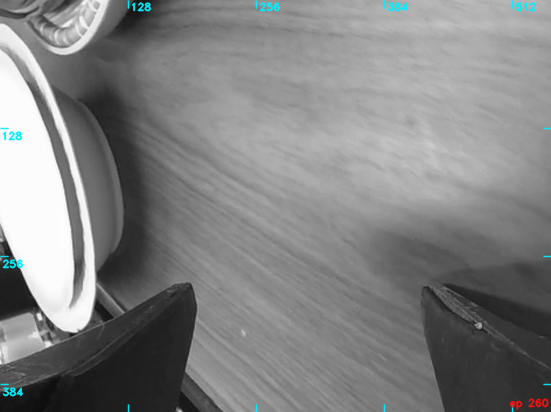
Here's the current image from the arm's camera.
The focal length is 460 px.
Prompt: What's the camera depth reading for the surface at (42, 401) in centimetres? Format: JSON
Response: {"result_cm": 6.7}

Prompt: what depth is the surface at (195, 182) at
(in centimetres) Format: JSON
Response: {"result_cm": 24.1}

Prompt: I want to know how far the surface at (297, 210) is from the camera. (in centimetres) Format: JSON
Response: {"result_cm": 18.7}

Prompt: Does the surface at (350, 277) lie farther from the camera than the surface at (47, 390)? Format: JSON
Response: {"result": true}

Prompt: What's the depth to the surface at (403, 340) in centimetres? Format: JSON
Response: {"result_cm": 15.8}

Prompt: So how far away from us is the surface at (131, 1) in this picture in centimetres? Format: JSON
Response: {"result_cm": 22.7}

